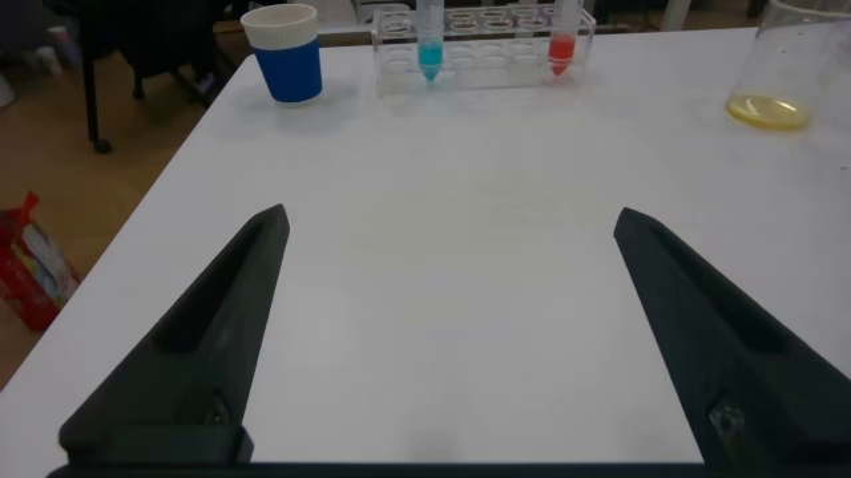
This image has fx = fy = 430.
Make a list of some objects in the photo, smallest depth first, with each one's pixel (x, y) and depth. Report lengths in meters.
glass beaker: [783, 76], 0.379 m
blue and white paper cup: [283, 37], 0.423 m
tube with red liquid: [561, 51], 0.472 m
tube with blue liquid: [427, 67], 0.476 m
clear plastic tube rack: [486, 47], 0.552 m
red plastic bag: [36, 279], 1.041 m

